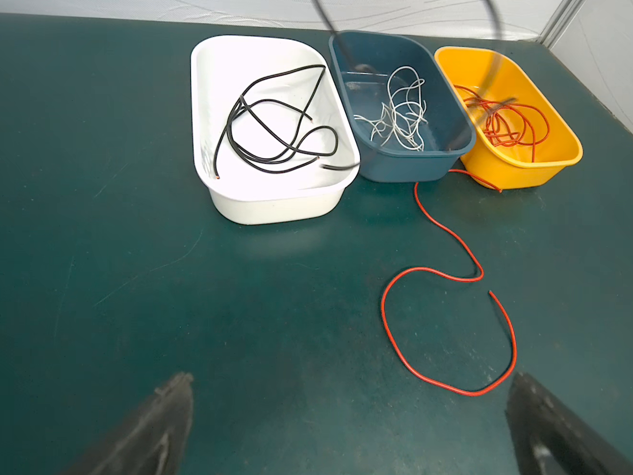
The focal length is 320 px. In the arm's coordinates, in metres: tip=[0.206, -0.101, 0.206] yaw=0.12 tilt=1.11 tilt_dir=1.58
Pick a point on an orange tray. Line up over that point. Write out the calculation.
Orange tray: at (521, 172)
Where the gripper would land: (291, 440)
Error right in the image ≈ 0.265 m
Error up in the image ≈ 0.265 m
Image right, in the arm's axes = (cos(yaw), sin(yaw)) = (cos(0.12), sin(0.12)) = (0.993, 0.120)
Image up, in the arm's axes = (-sin(yaw), cos(yaw)) = (-0.120, 0.993)
Move = error right × image right + error up × image up = 0.265 × (0.993, 0.120) + 0.265 × (-0.120, 0.993) = (0.231, 0.295) m
Target = tip + move = (0.206, -0.101) + (0.231, 0.295) = (0.437, 0.194) m
Length of the move = √(0.231² + 0.295²) = 0.375 m
Lined up to begin with (within 0.02 m)? 0.375 ≥ 0.02, so no
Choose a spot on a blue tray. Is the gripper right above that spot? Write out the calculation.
Blue tray: at (395, 167)
Where the gripper would land: (291, 440)
Error right in the image ≈ 0.098 m
Error up in the image ≈ 0.250 m
Image right, in the arm's axes = (cos(yaw), sin(yaw)) = (cos(0.12), sin(0.12)) = (0.993, 0.120)
Image up, in the arm's axes = (-sin(yaw), cos(yaw)) = (-0.120, 0.993)
Move = error right × image right + error up × image up = 0.098 × (0.993, 0.120) + 0.250 × (-0.120, 0.993) = (0.067, 0.260) m
Target = tip + move = (0.206, -0.101) + (0.067, 0.260) = (0.273, 0.159) m
Length of the move = √(0.067² + 0.260²) = 0.268 m
Lined up (within 0.02 m)? 0.268 ≥ 0.02, so no
